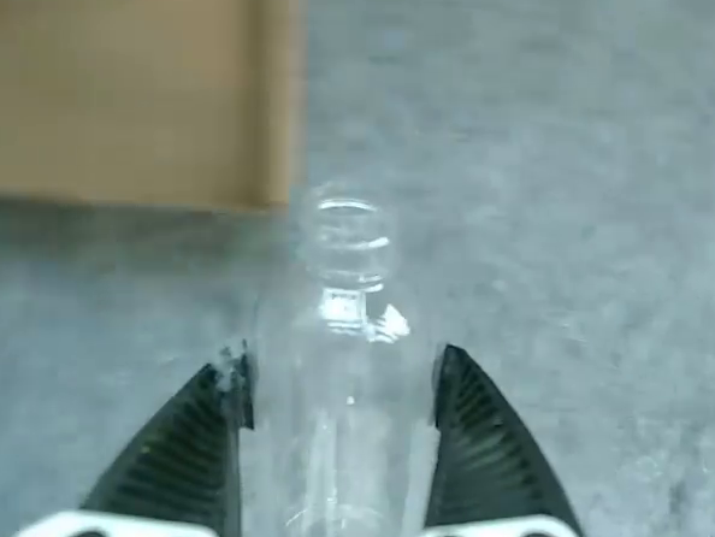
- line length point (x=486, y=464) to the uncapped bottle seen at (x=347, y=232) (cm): 15.1
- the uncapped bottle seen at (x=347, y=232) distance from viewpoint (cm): 23.2
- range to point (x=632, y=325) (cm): 25.6
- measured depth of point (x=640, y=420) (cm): 25.8
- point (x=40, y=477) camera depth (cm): 23.4
